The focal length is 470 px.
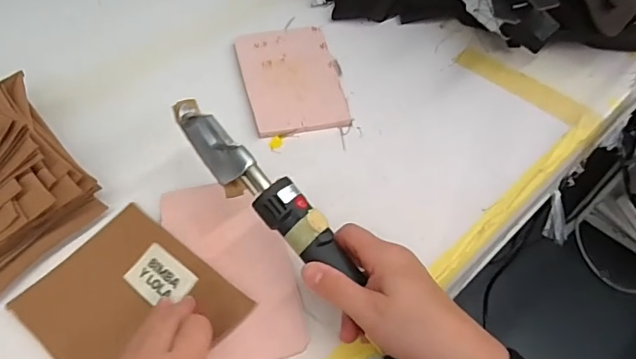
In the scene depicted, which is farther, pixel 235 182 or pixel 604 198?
pixel 604 198

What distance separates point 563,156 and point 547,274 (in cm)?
89.7

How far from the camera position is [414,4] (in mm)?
635

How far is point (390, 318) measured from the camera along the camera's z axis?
0.33 m

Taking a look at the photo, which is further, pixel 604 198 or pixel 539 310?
pixel 539 310

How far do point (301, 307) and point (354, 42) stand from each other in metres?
0.37

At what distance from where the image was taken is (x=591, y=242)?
1249 millimetres

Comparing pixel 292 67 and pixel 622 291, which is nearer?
pixel 292 67

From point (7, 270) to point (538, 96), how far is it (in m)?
0.59

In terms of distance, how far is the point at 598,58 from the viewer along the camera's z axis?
1.969ft

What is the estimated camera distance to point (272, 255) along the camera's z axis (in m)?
0.42

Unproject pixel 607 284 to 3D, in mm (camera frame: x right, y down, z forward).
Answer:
(702, 255, 1251)

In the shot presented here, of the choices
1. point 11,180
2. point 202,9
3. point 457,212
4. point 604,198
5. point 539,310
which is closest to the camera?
point 11,180

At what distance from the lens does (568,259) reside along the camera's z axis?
1.30m

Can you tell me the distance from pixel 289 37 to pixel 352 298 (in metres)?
0.39

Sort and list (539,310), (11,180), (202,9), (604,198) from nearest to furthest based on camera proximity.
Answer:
(11,180) → (202,9) → (604,198) → (539,310)

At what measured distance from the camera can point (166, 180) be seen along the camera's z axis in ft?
1.57

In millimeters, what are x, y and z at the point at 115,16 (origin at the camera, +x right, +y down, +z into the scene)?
(-297, -239, 652)

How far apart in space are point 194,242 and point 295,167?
132 mm

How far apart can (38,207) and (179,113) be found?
143mm

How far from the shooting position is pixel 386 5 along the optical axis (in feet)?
2.10

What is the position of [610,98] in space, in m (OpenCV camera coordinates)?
(0.334, -0.094, 0.579)

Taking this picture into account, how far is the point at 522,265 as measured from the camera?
4.371 feet
